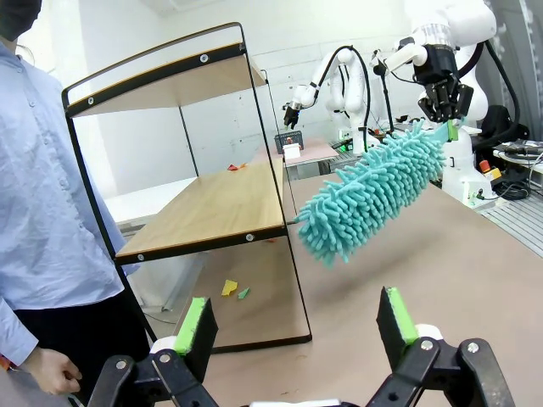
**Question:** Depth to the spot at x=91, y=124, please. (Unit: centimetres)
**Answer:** It's about 168.7 centimetres away.

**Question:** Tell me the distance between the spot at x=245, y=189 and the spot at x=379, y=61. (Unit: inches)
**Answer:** Approximately 85.2 inches.

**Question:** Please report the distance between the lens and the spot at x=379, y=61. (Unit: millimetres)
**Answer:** Its depth is about 2110 millimetres.

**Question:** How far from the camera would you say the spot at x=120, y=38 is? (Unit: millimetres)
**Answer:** The camera is 2031 millimetres from the spot at x=120, y=38.

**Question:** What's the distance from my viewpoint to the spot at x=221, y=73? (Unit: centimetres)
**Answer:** It's 31.3 centimetres away.

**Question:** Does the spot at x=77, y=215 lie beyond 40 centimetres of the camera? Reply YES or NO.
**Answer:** YES

